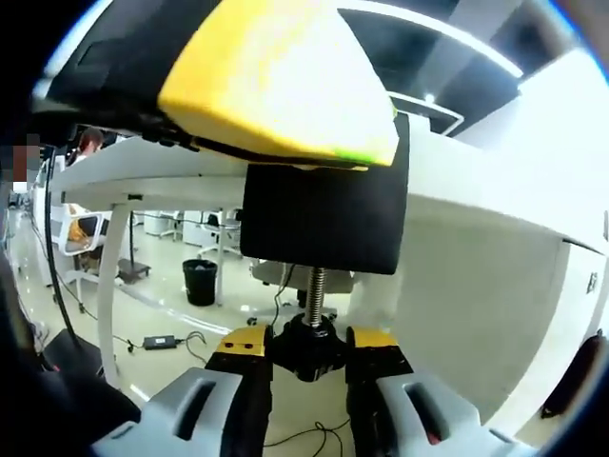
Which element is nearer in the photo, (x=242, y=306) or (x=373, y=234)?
(x=373, y=234)

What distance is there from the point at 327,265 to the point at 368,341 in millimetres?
51

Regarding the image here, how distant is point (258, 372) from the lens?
61mm

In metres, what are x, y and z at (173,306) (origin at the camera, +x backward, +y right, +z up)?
(-1.069, -0.968, -0.539)

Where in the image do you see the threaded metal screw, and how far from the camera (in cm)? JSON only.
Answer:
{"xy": [315, 290], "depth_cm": 8.3}

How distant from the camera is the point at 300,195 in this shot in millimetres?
58

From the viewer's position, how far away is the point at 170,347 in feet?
2.210

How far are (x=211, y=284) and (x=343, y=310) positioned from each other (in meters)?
0.983

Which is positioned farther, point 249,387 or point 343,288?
point 343,288

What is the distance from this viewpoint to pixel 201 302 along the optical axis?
120.0 cm

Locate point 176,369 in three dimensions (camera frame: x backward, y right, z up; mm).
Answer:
(-564, -606, -627)

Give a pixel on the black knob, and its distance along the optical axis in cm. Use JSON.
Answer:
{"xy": [306, 348], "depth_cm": 8.0}

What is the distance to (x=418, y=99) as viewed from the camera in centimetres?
237.3

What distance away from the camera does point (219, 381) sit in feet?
0.162

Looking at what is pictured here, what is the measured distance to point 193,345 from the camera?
30.57 inches

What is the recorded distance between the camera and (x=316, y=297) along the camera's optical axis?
0.274 ft

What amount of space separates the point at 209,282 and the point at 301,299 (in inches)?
26.49

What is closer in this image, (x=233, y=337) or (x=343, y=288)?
(x=233, y=337)
